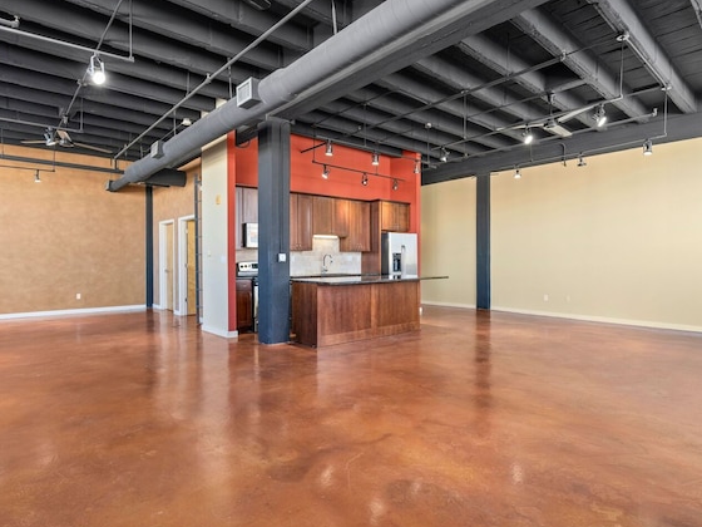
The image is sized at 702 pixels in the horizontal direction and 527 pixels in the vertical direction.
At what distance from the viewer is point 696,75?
5980 mm

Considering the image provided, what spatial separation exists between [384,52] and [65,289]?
925cm

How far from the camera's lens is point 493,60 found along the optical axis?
479 centimetres

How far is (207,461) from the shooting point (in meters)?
2.65

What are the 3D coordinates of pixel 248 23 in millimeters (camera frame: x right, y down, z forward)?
(-985, -2316, 3947)

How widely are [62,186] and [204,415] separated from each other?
327 inches

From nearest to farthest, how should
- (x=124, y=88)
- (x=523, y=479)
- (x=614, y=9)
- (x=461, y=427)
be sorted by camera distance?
(x=523, y=479) → (x=461, y=427) → (x=614, y=9) → (x=124, y=88)

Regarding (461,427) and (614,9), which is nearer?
(461,427)

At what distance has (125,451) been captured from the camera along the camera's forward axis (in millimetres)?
2791

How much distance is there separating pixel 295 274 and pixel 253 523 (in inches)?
257

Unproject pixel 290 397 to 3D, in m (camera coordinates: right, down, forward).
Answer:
(-0.57, 1.26, 3.85)

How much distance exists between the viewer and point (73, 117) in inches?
272

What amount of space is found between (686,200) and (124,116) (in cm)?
964

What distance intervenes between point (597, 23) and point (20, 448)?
6.45 metres

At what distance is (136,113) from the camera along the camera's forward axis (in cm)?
675

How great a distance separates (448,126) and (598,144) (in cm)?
297

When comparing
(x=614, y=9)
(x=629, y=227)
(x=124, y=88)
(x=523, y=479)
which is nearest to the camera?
(x=523, y=479)

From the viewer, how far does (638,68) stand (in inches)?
219

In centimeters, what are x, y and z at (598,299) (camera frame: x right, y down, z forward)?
(496, 71, 820)

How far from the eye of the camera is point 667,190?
7.34 meters

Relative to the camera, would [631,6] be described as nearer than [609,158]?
Yes

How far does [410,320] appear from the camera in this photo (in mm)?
7227

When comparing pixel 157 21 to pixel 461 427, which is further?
pixel 157 21
